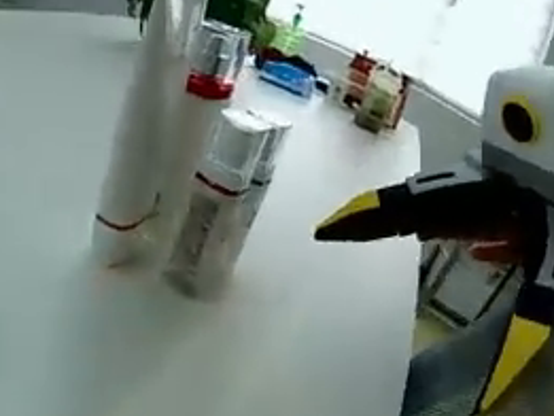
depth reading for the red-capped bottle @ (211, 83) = 28.3 centimetres
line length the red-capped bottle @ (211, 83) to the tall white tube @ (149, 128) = 6.2 centimetres
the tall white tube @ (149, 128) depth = 24.3 centimetres
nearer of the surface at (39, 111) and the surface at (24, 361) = the surface at (24, 361)
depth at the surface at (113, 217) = 26.5 centimetres
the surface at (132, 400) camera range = 20.3 centimetres
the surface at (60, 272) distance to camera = 25.7 centimetres
